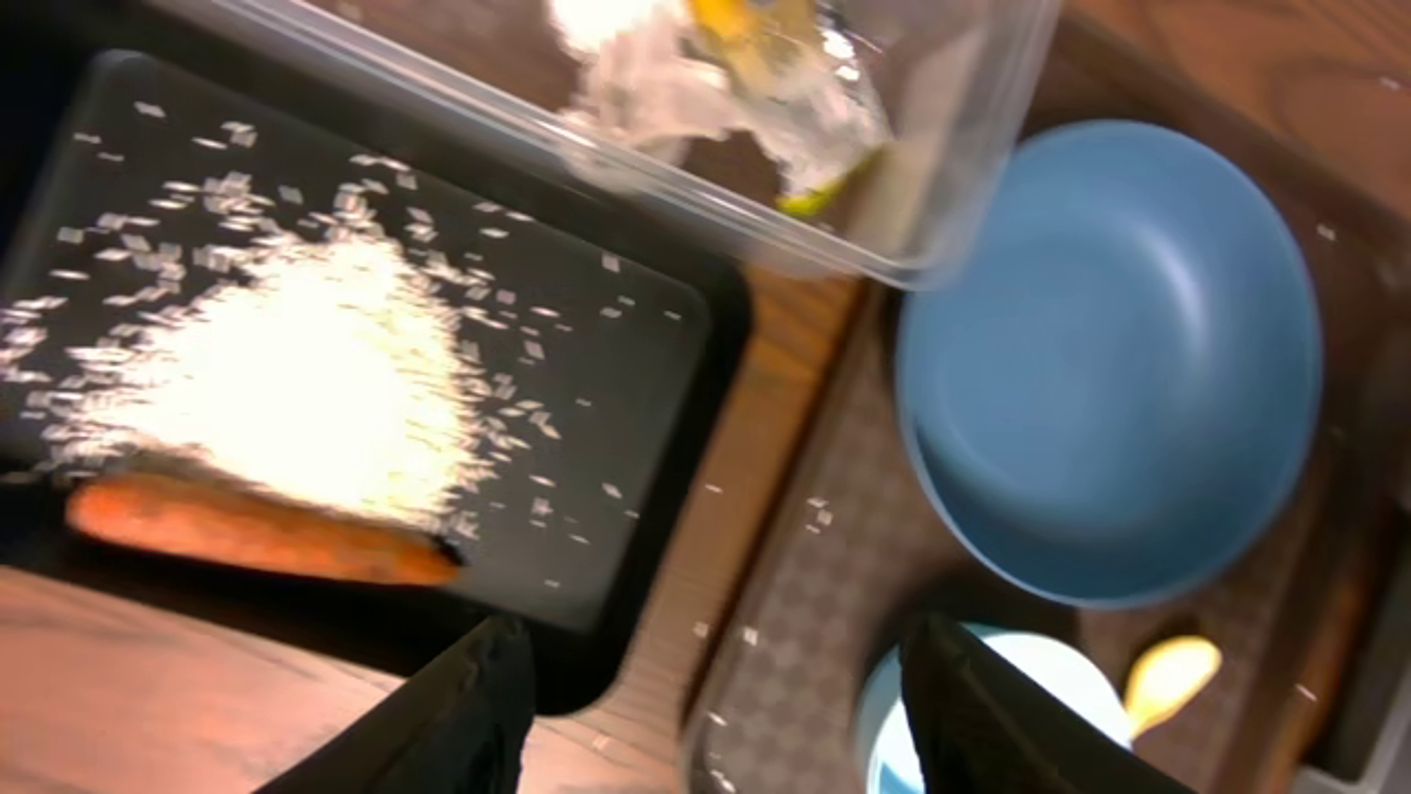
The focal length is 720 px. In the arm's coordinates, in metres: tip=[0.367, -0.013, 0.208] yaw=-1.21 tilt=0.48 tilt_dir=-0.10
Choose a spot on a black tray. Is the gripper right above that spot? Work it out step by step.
Black tray: at (649, 362)
Where the gripper would land: (593, 462)
Error right in the image ≈ 0.023 m
Error up in the image ≈ 0.042 m
Image right, in the arm's axes = (cos(yaw), sin(yaw)) = (cos(-1.21), sin(-1.21)) = (0.353, -0.936)
Image up, in the arm's axes = (-sin(yaw), cos(yaw)) = (0.936, 0.353)
Move = error right · image right + error up · image up = 0.023 · (0.353, -0.936) + 0.042 · (0.936, 0.353) = (0.047, -0.007) m
Target = tip + move = (0.367, -0.013) + (0.047, -0.007) = (0.414, -0.020) m
Distance to move = √(0.047² + (-0.007)²) = 0.048 m
Lined up (within 0.02 m)? 0.048 ≥ 0.02, so no
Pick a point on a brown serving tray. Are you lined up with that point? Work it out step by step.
Brown serving tray: at (860, 565)
Where the gripper would land: (593, 462)
Error right in the image ≈ 0.122 m
Error up in the image ≈ -0.049 m
Image right, in the arm's axes = (cos(yaw), sin(yaw)) = (cos(-1.21), sin(-1.21)) = (0.353, -0.936)
Image up, in the arm's axes = (-sin(yaw), cos(yaw)) = (0.936, 0.353)
Move = error right · image right + error up · image up = 0.122 · (0.353, -0.936) + (-0.049) · (0.936, 0.353) = (-0.003, -0.131) m
Target = tip + move = (0.367, -0.013) + (-0.003, -0.131) = (0.364, -0.144) m
Distance to move = √((-0.003)² + (-0.131)²) = 0.131 m
Lined up (within 0.02 m)? 0.131 ≥ 0.02, so no
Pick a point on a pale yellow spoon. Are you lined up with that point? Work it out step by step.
Pale yellow spoon: at (1173, 671)
Where the gripper would land: (593, 462)
Error right in the image ≈ 0.283 m
Error up in the image ≈ -0.107 m
Image right, in the arm's axes = (cos(yaw), sin(yaw)) = (cos(-1.21), sin(-1.21)) = (0.353, -0.936)
Image up, in the arm's axes = (-sin(yaw), cos(yaw)) = (0.936, 0.353)
Move = error right · image right + error up · image up = 0.283 · (0.353, -0.936) + (-0.107) · (0.936, 0.353) = (0.000, -0.303) m
Target = tip + move = (0.367, -0.013) + (0.000, -0.303) = (0.367, -0.316) m
Distance to move = √(0.000² + (-0.303)²) = 0.303 m
Lined up (within 0.02 m)? 0.303 ≥ 0.02, so no
